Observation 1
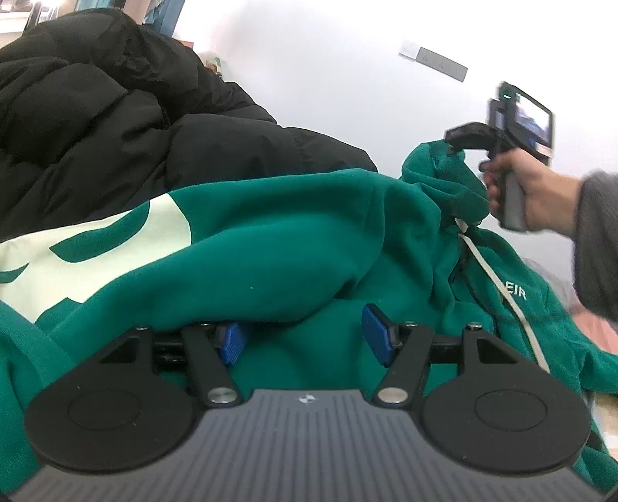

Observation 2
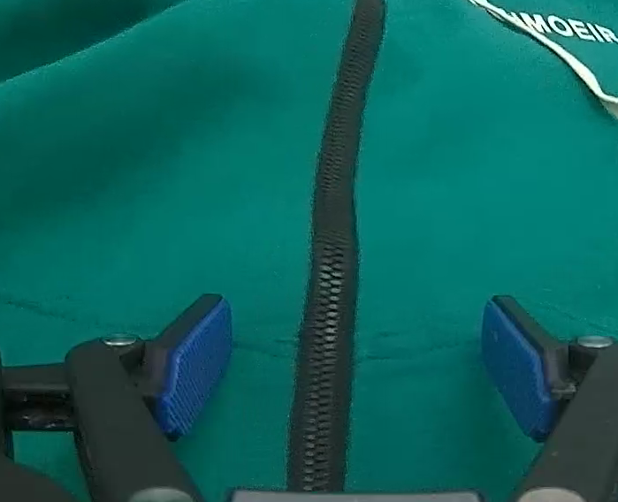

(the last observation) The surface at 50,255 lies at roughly 18.2 centimeters from the camera.
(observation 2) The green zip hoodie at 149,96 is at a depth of 20.4 centimeters.
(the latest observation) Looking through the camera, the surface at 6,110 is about 17.4 centimeters away.
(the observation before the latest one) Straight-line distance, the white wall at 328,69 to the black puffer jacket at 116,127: 145.7 centimeters.
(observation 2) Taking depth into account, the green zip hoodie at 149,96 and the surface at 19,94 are 4.4 centimeters apart.
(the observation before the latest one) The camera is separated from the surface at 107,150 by 18.9 centimeters.
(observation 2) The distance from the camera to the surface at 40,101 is 17.9 centimeters.
